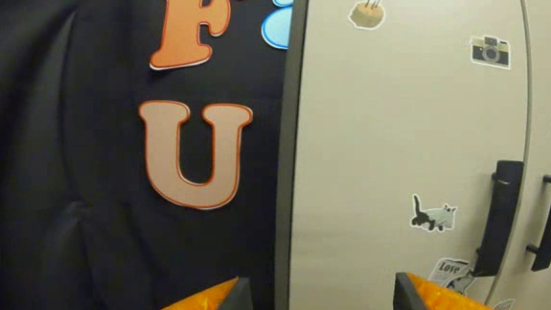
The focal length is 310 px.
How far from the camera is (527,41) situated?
27.0 cm

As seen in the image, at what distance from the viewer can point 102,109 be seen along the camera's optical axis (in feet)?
2.865

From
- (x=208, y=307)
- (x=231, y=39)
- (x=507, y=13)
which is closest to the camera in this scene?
(x=208, y=307)

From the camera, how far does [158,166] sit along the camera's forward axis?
2.960 feet

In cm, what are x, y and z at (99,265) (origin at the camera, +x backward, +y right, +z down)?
(-87.2, -62.2, 43.0)

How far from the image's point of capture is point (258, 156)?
0.856 metres

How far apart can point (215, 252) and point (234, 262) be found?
0.231 feet

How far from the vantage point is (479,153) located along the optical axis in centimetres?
30.3

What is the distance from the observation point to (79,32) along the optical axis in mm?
839

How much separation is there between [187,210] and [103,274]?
44.1cm

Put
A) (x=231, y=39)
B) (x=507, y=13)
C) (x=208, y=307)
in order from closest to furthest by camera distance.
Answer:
(x=208, y=307) → (x=507, y=13) → (x=231, y=39)

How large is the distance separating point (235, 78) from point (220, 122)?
5.74 inches

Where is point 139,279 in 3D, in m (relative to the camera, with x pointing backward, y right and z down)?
(-0.968, -0.515, 0.516)

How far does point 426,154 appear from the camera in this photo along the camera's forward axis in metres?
0.314

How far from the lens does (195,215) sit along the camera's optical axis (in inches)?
36.16

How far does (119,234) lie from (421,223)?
953 millimetres

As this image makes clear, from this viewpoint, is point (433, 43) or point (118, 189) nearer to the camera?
point (433, 43)

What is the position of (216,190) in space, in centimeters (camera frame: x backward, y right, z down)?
(-89.1, -17.7, 11.9)

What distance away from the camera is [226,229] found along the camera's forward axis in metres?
0.913

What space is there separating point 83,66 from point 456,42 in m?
1.042

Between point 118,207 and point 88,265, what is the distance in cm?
26.7

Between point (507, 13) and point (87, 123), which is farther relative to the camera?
point (87, 123)

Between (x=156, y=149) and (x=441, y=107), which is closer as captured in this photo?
(x=441, y=107)
